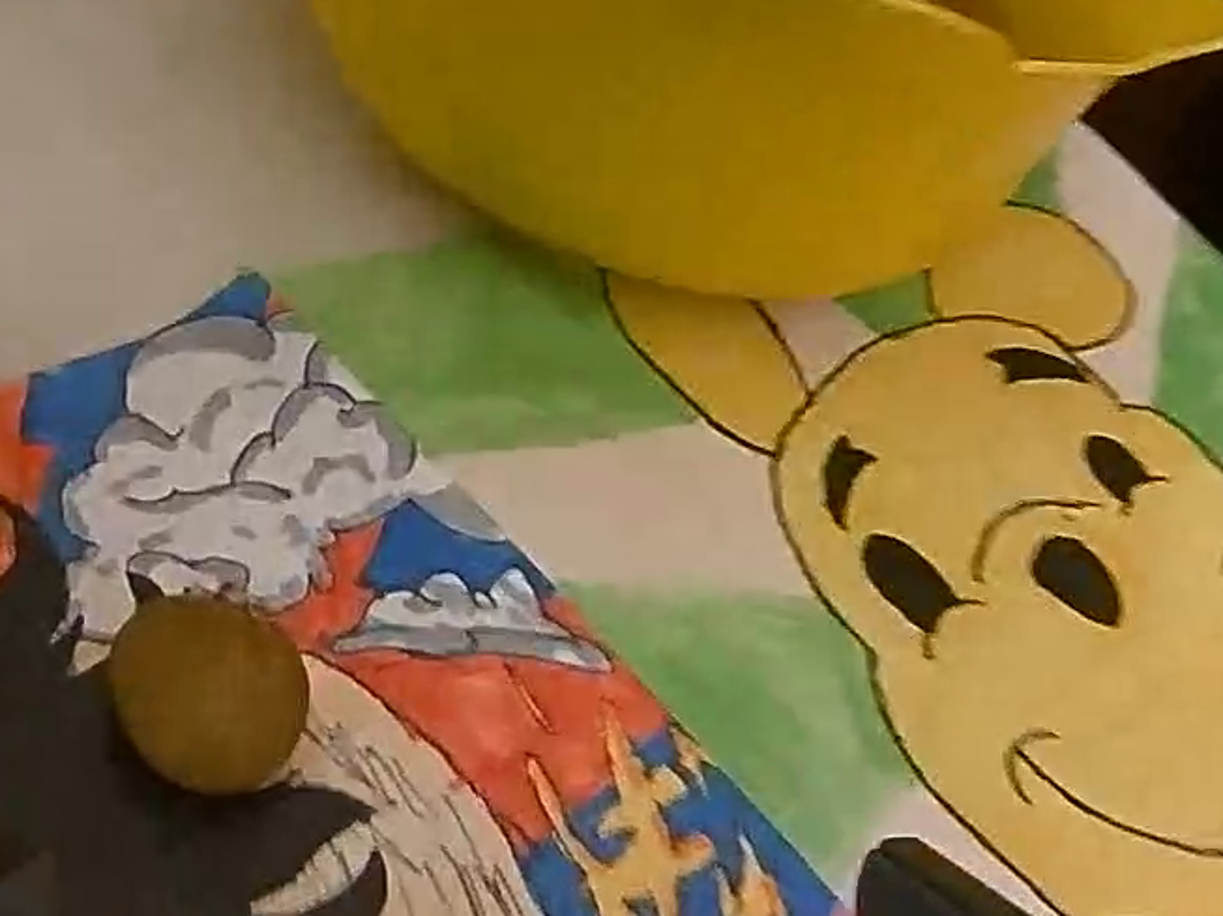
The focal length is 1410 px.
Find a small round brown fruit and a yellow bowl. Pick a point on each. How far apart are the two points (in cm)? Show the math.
Small round brown fruit: at (212, 688), depth ≈ 18.7 cm
Yellow bowl: at (658, 105), depth ≈ 23.0 cm
Gap across the image ≈ 11.5 cm
Depth gap = 23.0 − 18.7 = 4.3 cm
Distance = √(gap across the image² + depth gap²) = √(11.5² + 4.3²) = 12.3 cm
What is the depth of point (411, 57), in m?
0.261
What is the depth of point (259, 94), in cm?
30.2
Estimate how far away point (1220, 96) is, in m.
0.522
